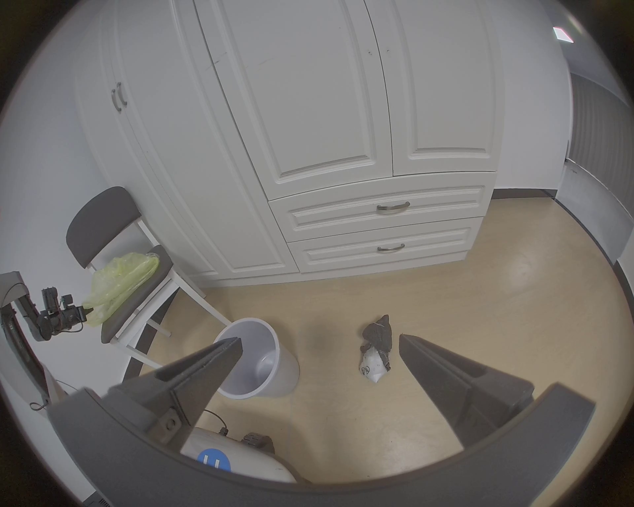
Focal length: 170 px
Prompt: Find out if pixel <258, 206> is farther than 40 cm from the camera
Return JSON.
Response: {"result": true}

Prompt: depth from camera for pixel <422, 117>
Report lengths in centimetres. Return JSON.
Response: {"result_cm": 32.6}

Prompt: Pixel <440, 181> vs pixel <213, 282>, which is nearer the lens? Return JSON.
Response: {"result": "pixel <440, 181>"}

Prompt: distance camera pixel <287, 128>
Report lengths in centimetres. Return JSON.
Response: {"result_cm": 38.2}

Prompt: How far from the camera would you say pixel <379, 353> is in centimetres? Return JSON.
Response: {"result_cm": 46.3}

